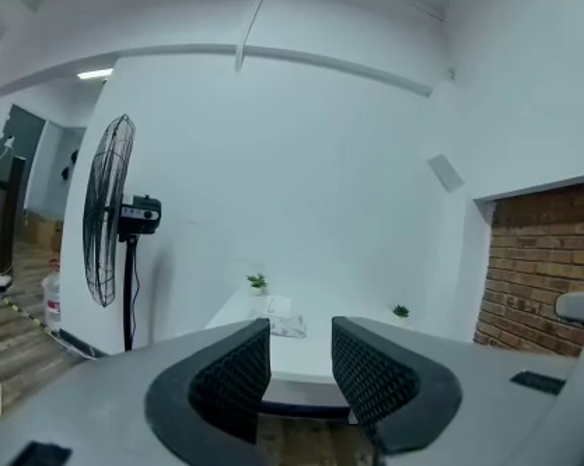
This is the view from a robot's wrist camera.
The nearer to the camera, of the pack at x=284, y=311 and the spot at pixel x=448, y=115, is the pack at x=284, y=311.
